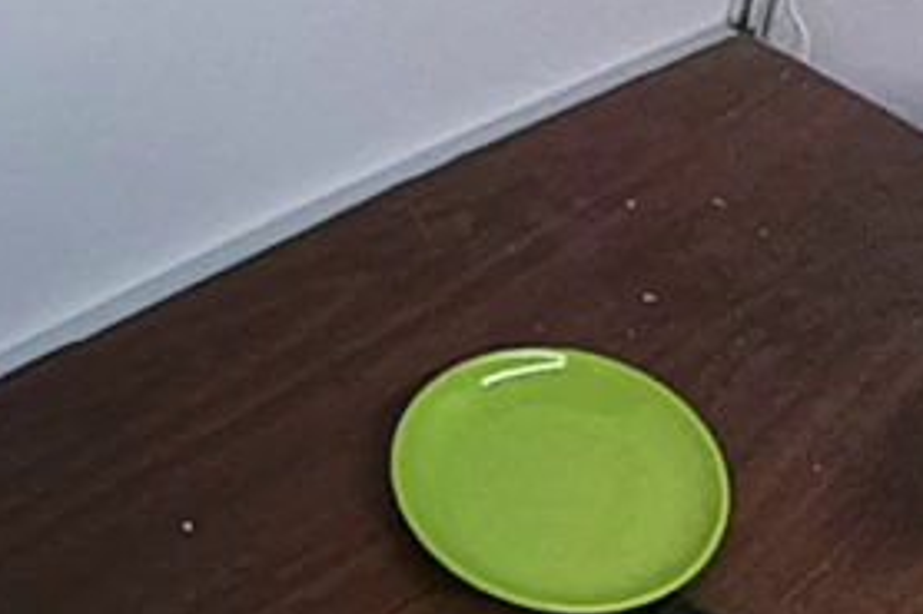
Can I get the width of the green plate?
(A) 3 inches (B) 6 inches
(B)
